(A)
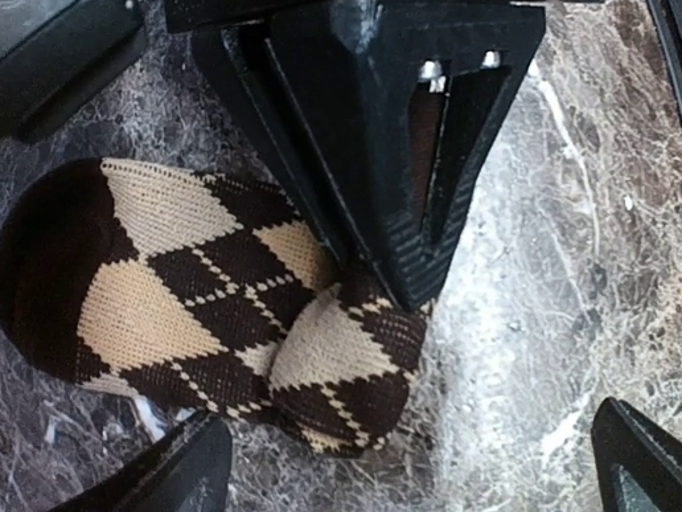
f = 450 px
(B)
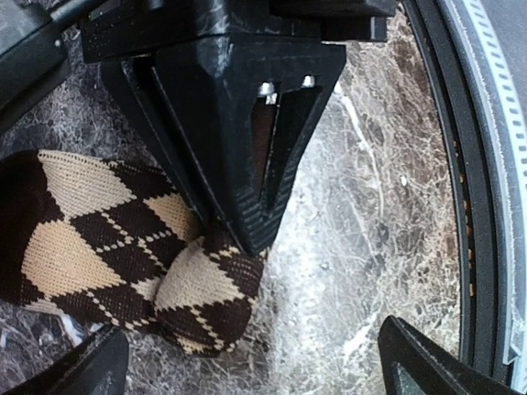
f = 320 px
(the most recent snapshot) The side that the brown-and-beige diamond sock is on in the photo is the left.
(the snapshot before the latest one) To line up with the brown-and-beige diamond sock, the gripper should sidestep left.
